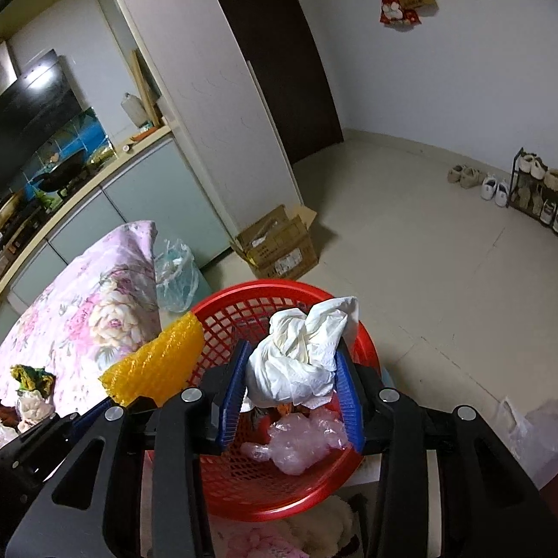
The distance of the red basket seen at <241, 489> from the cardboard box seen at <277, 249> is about 89.8 centimeters.
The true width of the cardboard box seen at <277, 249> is 28.3 centimeters.
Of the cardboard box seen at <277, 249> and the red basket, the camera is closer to the red basket.
